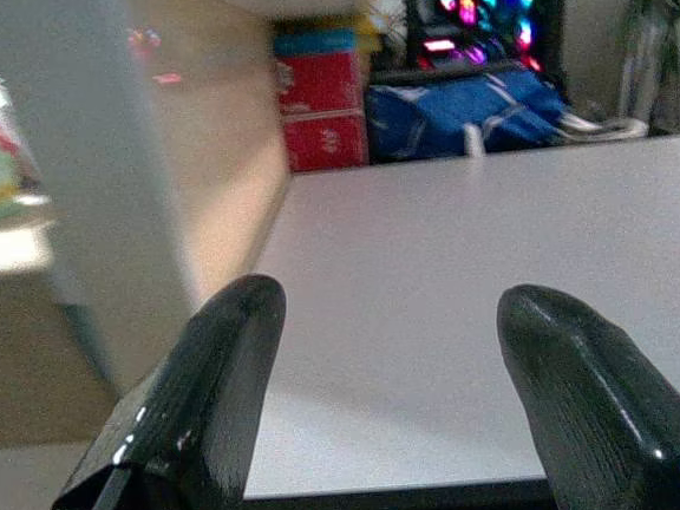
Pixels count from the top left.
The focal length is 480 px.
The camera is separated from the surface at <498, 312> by 10.3 cm.
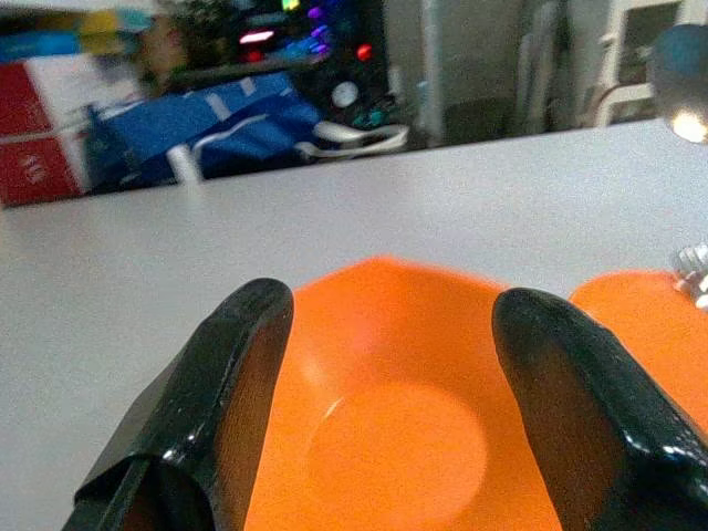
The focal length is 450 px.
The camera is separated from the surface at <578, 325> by 7.6 cm.
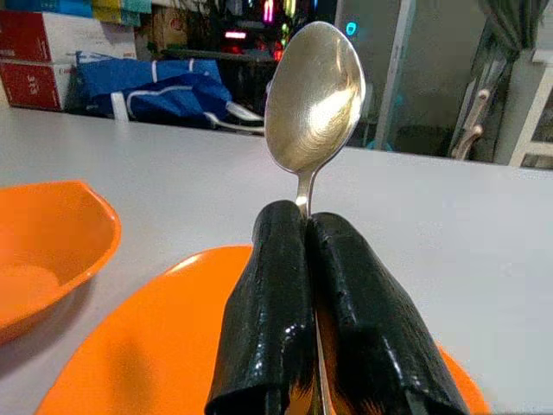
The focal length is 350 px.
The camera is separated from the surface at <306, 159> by 12.5 cm.
